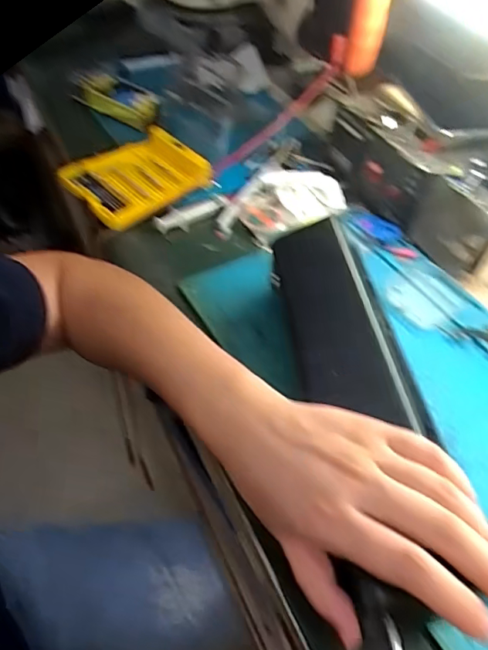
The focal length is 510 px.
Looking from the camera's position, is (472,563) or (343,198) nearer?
(472,563)

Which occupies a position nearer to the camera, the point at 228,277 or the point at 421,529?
the point at 421,529

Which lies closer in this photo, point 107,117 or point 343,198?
point 343,198

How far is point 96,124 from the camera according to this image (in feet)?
2.246

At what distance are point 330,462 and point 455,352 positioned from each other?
23.9 cm

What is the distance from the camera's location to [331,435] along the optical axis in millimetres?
286

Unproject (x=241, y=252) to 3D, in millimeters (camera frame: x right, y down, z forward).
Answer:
(-3, -76, 535)

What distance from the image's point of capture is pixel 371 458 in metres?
0.271

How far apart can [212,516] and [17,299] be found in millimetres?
268

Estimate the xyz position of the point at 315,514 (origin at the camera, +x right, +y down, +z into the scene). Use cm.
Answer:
(3.6, 9.5, 25.8)

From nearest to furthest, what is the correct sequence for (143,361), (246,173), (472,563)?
(472,563) → (143,361) → (246,173)

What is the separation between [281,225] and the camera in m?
0.546

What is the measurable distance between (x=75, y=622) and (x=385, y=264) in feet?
1.579

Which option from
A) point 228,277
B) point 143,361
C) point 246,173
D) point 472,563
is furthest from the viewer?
point 246,173

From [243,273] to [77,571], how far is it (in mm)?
356

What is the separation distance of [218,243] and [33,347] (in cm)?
21.5

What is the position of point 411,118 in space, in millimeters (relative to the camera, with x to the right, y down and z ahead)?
(173, -212, 529)

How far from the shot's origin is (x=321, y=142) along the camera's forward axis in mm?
682

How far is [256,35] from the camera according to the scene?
73.5 cm

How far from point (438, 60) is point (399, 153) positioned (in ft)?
0.492

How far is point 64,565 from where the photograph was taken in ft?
1.771

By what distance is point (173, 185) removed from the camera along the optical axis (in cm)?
56.5

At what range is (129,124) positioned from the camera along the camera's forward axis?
66.3 cm
